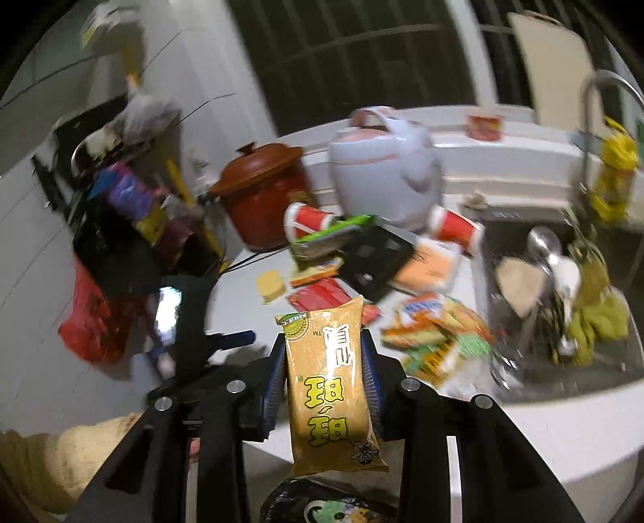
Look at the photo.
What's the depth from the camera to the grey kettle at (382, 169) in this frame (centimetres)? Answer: The camera is 33cm from the grey kettle at (382, 169).
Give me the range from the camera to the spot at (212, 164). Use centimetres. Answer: 67cm, roughly.
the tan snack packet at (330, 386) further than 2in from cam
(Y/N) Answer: Y
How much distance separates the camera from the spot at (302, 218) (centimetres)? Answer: 42cm.
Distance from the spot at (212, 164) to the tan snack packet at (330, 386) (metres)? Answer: Around 0.79m.
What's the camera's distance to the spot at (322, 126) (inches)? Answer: Close to 24in.
